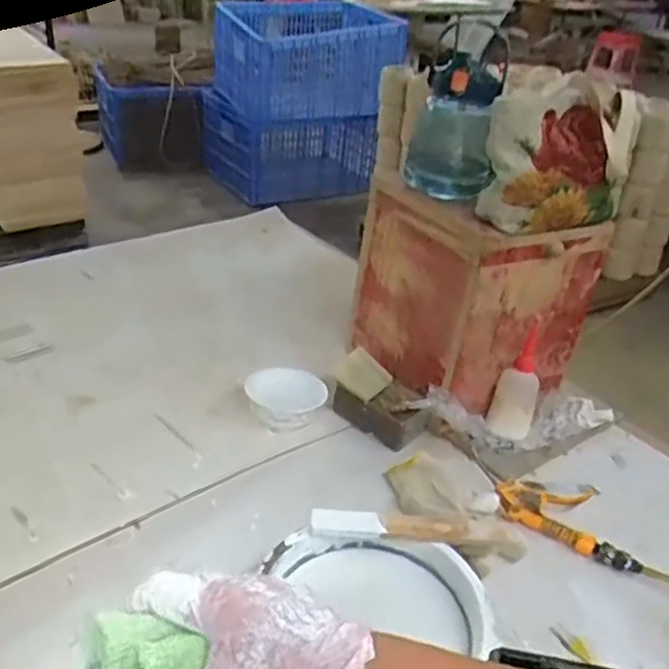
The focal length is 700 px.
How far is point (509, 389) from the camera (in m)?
0.979
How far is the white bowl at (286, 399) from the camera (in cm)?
98.3
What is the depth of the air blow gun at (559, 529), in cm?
88.7
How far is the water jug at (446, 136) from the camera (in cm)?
93.5
